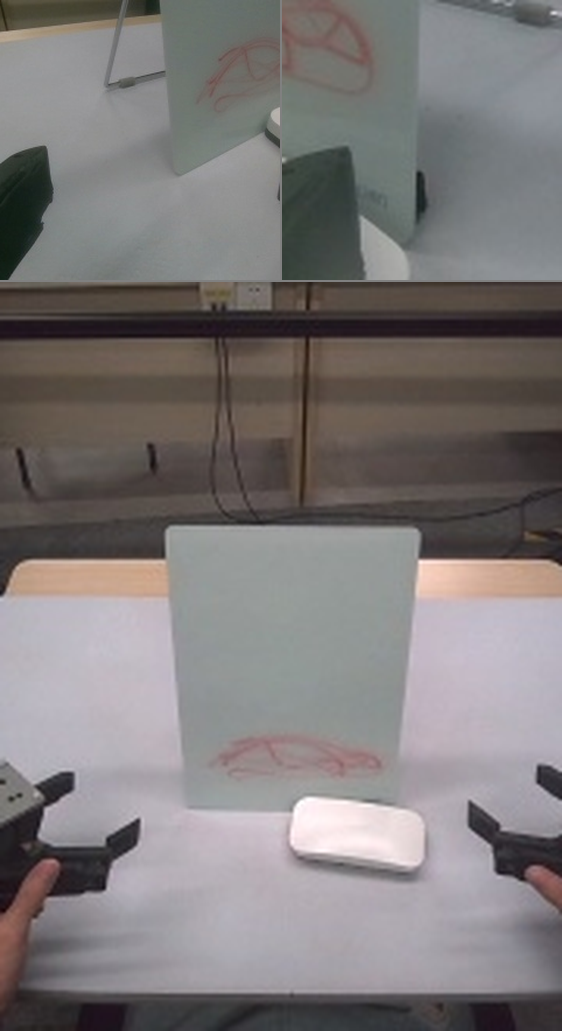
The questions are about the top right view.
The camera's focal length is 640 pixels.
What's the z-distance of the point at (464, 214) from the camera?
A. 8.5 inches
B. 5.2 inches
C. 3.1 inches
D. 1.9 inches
A
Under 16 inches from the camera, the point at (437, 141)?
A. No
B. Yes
B
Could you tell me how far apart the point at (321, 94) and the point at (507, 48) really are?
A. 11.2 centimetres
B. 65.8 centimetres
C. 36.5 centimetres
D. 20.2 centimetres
A
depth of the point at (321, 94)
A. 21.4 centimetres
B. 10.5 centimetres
A
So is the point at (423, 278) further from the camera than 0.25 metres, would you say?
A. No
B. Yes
A
